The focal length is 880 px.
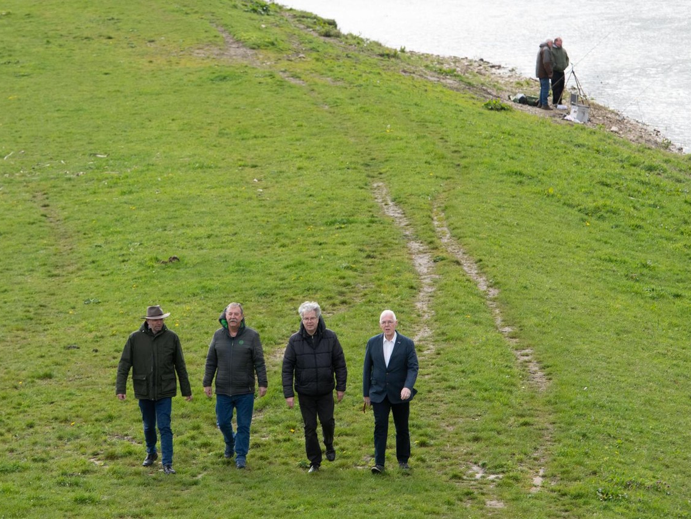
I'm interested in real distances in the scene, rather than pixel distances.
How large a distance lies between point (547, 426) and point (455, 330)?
4.94 metres

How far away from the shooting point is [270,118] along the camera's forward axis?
139 ft

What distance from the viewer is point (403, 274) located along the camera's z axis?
2566 cm

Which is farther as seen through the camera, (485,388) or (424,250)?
(424,250)

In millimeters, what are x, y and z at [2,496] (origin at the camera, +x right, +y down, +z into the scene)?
(-5617, 3868, 14562)

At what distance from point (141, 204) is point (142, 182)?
255cm

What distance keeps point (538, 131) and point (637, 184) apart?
6.95 m

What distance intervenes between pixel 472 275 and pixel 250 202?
33.3ft

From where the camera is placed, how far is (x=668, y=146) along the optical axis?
45.8 metres

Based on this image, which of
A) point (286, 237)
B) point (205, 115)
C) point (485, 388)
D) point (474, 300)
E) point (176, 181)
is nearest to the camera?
point (485, 388)

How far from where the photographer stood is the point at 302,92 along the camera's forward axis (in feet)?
152

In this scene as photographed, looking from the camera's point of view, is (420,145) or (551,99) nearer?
(420,145)

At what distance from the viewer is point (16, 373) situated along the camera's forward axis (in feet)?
67.4

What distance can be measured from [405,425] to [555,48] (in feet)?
119

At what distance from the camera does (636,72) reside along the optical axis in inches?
2404

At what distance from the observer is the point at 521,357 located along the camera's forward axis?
2074 centimetres

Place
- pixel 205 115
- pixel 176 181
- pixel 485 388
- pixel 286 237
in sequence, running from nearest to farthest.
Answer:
pixel 485 388 < pixel 286 237 < pixel 176 181 < pixel 205 115

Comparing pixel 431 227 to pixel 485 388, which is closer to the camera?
pixel 485 388

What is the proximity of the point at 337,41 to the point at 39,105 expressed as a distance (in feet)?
70.1

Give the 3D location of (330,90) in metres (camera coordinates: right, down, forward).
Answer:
(-0.80, -8.95, 46.84)

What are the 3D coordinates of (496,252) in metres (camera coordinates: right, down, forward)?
(4.71, -0.21, 27.43)

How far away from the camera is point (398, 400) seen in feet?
49.2

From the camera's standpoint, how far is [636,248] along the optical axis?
99.4 feet
